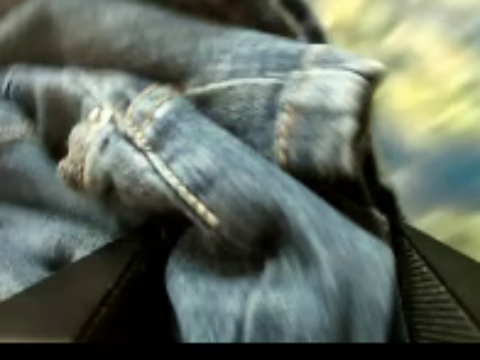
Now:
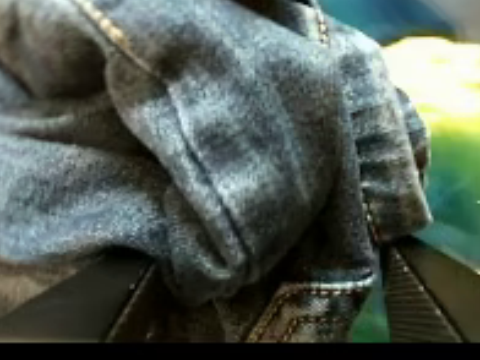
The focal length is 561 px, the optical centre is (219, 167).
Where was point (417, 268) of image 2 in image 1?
on the gripper
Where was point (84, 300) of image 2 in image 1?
on the gripper
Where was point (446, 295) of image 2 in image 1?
on the gripper
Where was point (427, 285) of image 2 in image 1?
on the gripper
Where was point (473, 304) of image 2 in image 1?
on the gripper
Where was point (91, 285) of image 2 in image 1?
on the gripper
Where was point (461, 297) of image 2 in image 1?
on the gripper
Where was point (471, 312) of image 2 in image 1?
on the gripper
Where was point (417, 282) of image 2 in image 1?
on the gripper
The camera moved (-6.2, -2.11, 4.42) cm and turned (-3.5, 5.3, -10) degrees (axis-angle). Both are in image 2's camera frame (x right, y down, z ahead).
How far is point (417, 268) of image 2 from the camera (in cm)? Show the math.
Same point in image 1: it moves with the camera, so can't triangulate
Estimated depth ~ 12.9 cm
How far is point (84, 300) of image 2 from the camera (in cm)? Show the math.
Same point in image 1: it moves with the camera, so can't triangulate
Estimated depth ~ 11.3 cm
